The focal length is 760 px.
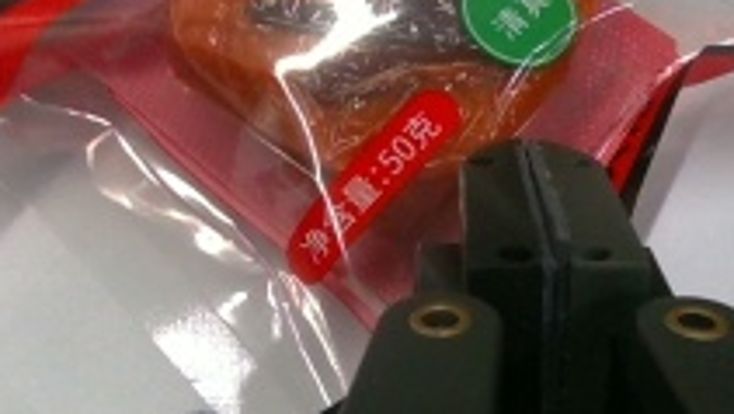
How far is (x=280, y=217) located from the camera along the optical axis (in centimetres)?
10.7

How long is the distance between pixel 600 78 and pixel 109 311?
0.079 meters

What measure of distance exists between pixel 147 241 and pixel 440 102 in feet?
0.170

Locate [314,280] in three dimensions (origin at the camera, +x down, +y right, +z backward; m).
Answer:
(0.009, -0.006, -0.099)

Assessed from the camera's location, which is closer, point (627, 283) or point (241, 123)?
point (627, 283)

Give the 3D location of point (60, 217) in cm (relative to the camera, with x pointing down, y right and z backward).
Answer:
(0.2, -4.7, -12.4)

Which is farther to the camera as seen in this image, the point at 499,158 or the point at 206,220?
the point at 206,220

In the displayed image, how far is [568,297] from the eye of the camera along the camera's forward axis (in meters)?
0.076

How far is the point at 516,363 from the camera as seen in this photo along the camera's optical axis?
7.8cm

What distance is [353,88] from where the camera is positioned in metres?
0.108

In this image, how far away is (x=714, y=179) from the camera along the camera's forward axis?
126mm

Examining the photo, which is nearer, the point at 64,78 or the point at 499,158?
the point at 499,158

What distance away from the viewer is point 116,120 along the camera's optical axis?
0.125m

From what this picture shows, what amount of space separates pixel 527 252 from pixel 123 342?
2.57 inches

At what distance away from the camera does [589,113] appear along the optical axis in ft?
0.335

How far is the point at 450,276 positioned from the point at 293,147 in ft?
0.114

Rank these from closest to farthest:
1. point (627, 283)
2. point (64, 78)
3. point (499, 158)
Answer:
point (627, 283)
point (499, 158)
point (64, 78)

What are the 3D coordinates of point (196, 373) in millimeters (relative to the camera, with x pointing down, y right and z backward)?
(24, -24, -113)

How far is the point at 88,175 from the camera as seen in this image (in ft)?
0.414

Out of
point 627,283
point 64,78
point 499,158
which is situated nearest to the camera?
point 627,283

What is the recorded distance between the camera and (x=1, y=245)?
4.81 inches
